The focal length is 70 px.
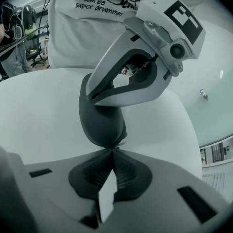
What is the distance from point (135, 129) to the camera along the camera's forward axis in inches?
6.19

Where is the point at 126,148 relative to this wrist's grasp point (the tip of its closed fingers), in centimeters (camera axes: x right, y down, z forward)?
(3.6, 1.2, 2.5)

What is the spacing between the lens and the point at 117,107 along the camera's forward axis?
10.7cm

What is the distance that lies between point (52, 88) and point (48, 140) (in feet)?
0.48

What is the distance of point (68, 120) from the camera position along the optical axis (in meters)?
0.12

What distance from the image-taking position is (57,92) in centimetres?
14.4

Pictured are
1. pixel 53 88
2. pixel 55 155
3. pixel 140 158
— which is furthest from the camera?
pixel 53 88

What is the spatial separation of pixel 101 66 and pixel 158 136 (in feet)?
0.65

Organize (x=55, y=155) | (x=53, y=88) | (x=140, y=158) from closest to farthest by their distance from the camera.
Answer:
(x=140, y=158), (x=55, y=155), (x=53, y=88)

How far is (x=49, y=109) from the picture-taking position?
118 millimetres

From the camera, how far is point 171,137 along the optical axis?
0.602 feet

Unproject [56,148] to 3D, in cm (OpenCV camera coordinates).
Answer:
(-10.8, 6.0, 9.2)

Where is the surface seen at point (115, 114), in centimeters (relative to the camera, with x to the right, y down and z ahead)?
(-0.2, -0.2, 10.1)

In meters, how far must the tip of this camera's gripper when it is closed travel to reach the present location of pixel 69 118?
0.10

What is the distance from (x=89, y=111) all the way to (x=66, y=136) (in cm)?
7.3

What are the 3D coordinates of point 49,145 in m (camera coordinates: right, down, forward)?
(-0.123, 0.055, 0.089)

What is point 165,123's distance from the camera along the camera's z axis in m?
0.20

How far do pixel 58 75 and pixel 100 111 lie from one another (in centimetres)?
22.3

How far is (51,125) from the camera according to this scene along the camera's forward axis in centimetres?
10.6

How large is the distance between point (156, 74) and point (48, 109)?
0.22m

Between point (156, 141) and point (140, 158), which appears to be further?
point (156, 141)

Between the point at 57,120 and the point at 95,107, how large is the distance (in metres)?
0.10

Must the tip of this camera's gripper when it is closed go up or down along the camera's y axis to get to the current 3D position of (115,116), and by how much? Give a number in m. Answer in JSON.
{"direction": "up", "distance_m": 0.053}

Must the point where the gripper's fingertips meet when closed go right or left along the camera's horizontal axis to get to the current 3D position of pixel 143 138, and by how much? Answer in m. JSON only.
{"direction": "right", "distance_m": 0.079}

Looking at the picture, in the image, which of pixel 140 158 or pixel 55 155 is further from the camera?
pixel 55 155

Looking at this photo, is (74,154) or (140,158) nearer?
(140,158)

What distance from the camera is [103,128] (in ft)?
0.30
